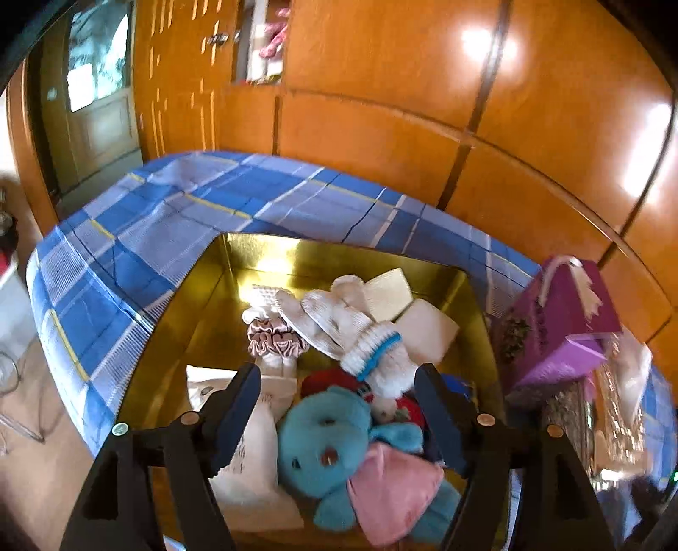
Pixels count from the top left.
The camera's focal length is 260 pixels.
Along the camera's optical axis, how much farther is the surface at <312, 326> than the surface at <198, 429>? 13.3 cm.
Which is nearer in depth, the surface at <465, 202> or the surface at <383, 310>? The surface at <383, 310>.
Give the depth of the surface at <173, 443> relative to the camera. 5.7 cm.
What's the range from the camera to the surface at <464, 119>? 32.6 cm.
What's the camera depth reading for the surface at <389, 220>? 39.1 cm.
How distant is the surface at <173, 443> from the surface at <312, 326>? 14.7 cm.
